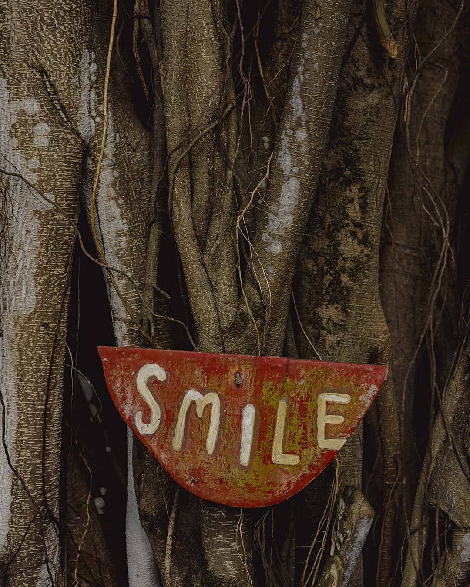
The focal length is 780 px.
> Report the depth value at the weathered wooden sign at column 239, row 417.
108.9 cm
